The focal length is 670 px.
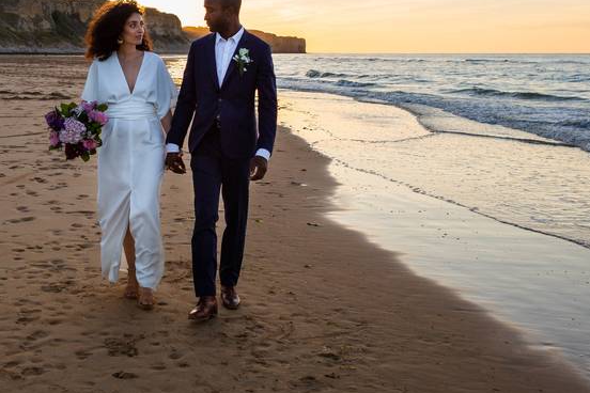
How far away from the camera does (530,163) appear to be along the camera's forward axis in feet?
37.7

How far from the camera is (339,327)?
4250 millimetres

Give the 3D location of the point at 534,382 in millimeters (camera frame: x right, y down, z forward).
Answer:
(1305, 1012, 3658)

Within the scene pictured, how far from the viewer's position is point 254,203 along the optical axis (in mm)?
7715

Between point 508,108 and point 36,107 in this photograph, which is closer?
point 36,107

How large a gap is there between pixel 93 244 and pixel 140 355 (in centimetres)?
218

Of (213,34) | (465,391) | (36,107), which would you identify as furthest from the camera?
(36,107)

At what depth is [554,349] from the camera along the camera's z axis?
4.13 metres

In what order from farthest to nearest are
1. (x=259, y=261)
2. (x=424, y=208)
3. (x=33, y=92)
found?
(x=33, y=92) → (x=424, y=208) → (x=259, y=261)

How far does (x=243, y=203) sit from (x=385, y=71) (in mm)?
62493

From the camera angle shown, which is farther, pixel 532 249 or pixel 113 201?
pixel 532 249

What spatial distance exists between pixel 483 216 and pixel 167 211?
3537 mm

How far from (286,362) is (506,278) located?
8.31 ft

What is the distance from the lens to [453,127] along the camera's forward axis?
17.6 meters

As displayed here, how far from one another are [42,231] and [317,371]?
3342 mm

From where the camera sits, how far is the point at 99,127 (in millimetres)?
4304

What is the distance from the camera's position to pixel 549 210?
26.0ft

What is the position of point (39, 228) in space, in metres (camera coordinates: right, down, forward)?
(-2.27, 0.28, 5.99)

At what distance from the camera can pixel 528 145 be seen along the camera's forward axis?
1403 centimetres

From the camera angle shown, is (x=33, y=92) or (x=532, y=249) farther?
(x=33, y=92)

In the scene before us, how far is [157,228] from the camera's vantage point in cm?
443

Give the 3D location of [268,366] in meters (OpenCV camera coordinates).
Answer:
(-0.14, 0.91, 3.64)

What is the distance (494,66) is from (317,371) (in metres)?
76.2
